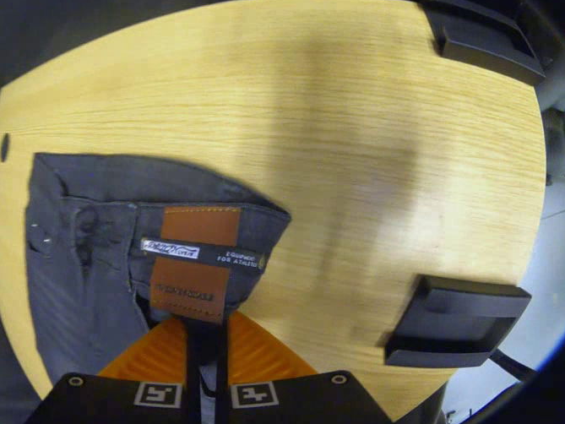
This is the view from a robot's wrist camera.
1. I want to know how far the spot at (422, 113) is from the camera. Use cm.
13.2
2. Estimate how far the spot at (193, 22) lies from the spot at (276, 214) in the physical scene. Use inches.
7.4
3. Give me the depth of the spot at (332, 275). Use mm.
152
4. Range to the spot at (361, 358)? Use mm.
149
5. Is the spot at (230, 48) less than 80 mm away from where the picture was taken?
no
